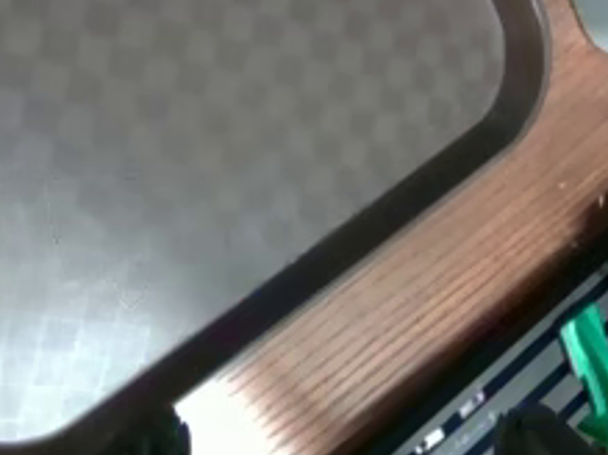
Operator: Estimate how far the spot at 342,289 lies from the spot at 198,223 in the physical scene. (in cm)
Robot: ~7.4 centimetres
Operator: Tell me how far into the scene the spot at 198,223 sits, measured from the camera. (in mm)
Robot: ~344 millimetres
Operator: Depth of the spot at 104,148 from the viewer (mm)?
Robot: ~322 millimetres
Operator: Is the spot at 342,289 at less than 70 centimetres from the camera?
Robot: yes
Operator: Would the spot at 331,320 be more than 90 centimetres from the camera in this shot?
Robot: no
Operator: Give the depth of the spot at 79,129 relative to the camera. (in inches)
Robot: ~12.5 inches
